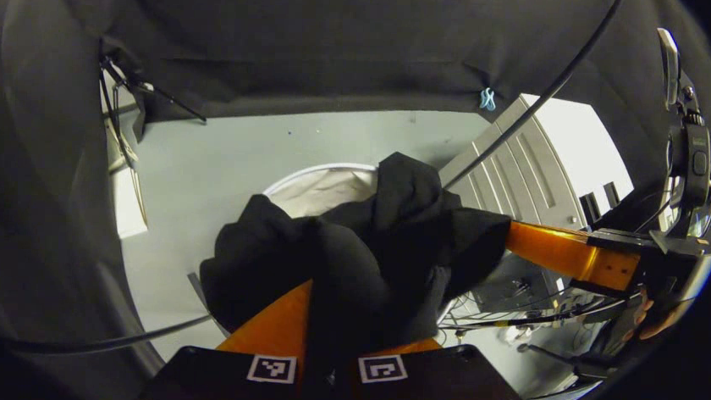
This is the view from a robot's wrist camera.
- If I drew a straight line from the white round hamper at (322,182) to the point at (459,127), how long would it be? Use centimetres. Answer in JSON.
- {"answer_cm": 97.2}
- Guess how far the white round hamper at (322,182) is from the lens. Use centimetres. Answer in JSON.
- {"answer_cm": 51.5}
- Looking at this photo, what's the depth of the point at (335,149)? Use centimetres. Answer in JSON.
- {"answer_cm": 95.7}
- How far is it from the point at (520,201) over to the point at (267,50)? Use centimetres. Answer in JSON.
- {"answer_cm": 89.2}
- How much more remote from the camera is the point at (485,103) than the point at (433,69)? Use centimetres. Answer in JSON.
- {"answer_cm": 28.8}
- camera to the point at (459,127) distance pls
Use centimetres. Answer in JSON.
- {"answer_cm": 121.5}
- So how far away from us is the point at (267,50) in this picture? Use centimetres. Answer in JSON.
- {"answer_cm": 66.6}
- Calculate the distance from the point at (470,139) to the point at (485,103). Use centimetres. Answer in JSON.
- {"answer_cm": 25.2}
